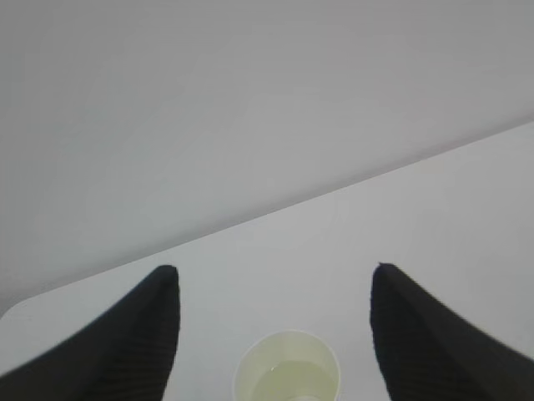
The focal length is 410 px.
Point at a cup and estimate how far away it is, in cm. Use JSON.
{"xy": [289, 365], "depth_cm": 31.0}
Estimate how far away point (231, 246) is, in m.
0.545
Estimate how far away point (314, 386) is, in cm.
30.6
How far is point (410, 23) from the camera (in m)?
0.503
